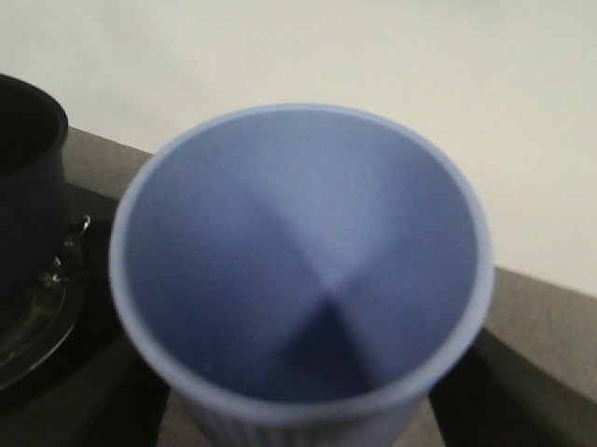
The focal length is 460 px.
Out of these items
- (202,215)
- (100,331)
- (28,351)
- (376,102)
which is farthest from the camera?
(376,102)

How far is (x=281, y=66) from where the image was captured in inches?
17.56

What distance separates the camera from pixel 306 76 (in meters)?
0.446

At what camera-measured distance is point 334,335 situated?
0.529ft

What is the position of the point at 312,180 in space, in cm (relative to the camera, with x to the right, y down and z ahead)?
(0.4, -1.2, 15.9)

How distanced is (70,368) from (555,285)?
1.504ft

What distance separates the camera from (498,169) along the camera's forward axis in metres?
0.453

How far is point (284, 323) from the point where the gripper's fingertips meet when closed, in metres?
0.042

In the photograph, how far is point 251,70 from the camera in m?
0.455

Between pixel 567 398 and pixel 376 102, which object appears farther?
pixel 376 102

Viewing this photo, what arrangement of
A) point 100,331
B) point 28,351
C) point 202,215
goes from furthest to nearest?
point 100,331 > point 28,351 > point 202,215

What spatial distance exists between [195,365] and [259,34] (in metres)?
0.403

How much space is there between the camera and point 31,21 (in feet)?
1.585

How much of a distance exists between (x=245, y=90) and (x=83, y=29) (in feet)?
0.588

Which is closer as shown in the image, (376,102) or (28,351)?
(28,351)

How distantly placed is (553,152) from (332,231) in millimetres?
361

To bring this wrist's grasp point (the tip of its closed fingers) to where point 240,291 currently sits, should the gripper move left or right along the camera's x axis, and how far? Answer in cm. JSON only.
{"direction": "left", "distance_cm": 2.1}

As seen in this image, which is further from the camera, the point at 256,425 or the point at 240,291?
the point at 240,291

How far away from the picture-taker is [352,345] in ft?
0.529

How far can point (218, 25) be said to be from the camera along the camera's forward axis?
1.440 ft

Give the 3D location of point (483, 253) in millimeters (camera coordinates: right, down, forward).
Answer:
(37, 8, 94)

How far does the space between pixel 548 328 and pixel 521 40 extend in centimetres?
26.1

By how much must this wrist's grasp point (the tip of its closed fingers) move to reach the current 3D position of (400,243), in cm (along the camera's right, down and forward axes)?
(2.8, -2.3, 1.6)

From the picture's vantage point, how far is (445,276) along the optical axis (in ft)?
0.360

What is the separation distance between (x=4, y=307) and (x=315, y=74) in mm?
319

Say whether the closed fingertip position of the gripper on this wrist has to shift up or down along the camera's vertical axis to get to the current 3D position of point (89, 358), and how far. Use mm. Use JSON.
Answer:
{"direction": "down", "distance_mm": 65}

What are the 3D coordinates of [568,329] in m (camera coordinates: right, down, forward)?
(0.252, 0.109, 0.435)
